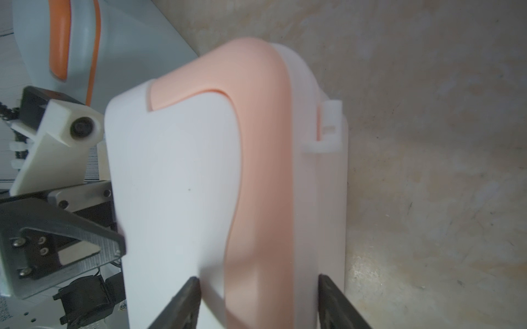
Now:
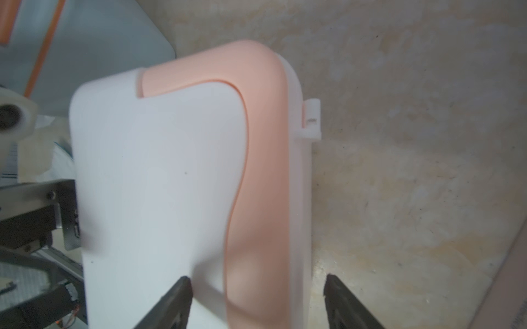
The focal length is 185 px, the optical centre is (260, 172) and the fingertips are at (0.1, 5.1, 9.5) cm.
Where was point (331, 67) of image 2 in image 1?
[358, 44]
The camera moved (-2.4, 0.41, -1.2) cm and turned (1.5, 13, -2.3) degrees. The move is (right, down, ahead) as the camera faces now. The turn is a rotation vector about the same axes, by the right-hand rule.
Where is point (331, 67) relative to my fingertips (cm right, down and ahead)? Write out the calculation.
Match in image 1: (358, 44)
Lens distortion: small
Without the rotation = (358, 44) rotated by (-1.5, -13, 2.3) degrees = (312, 65)
Shift in x = 312 - 331 = -19 px
Pixels from centre = 312 - 260 = 52 px
Depth = (focal length * move right - pixels from centre * move ahead) / shift = (185 * (-2.4) - 52 * (-1.2)) / (-19) = (-444 - (-62.4)) / (-19) = -381.6 / (-19) = 20.1 cm
Right of the camera: about 7.8 cm
Down from the camera: about -10.7 cm
Offset = (right, down, depth) - fingertips = (7.8, -10.7, 20.1) - (0.1, 5.1, 9.5) = (7.7, -15.8, 10.6) cm
Between the fingers? no
